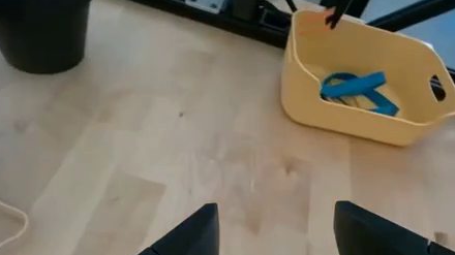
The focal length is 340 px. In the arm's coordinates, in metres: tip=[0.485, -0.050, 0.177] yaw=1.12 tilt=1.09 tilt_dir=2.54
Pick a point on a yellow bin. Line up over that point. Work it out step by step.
Yellow bin: pixel (357, 49)
Spot straight below the gripper: below the picture
Gap right in the picture ≈ 0.179 m
Gap up in the picture ≈ 0.349 m
Picture right, in the arm's axes = (cos(yaw), sin(yaw)) = (cos(1.12), sin(1.12)) = (0.436, 0.900)
Picture up, in the arm's axes = (-sin(yaw), cos(yaw)) = (-0.900, 0.436)
Move = gap right * picture right + gap up * picture up = 0.179 * (0.436, 0.900) + 0.349 * (-0.900, 0.436) = (-0.236, 0.313) m
New position = tip + move = (0.485, -0.050) + (-0.236, 0.313) = (0.249, 0.263) m
Length of the move = sqrt((-0.236)^2 + 0.313^2) = 0.392 m
Lined up already (within 0.02 m)? 0.392 >= 0.02, so no
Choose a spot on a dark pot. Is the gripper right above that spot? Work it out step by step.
Dark pot: pixel (35, 23)
Spot straight below the gripper: below the picture
Gap right in the picture ≈ -0.178 m
Gap up in the picture ≈ 0.229 m
Picture right, in the arm's axes = (cos(yaw), sin(yaw)) = (cos(1.12), sin(1.12)) = (0.436, 0.900)
Picture up, in the arm's axes = (-sin(yaw), cos(yaw)) = (-0.900, 0.436)
Move = gap right * picture right + gap up * picture up = -0.178 * (0.436, 0.900) + 0.229 * (-0.900, 0.436) = (-0.284, -0.060) m
New position = tip + move = (0.485, -0.050) + (-0.284, -0.060) = (0.201, -0.110) m
Length of the move = sqrt((-0.284)^2 + (-0.060)^2) = 0.290 m
Lined up (within 0.02 m)? 0.290 >= 0.02, so no
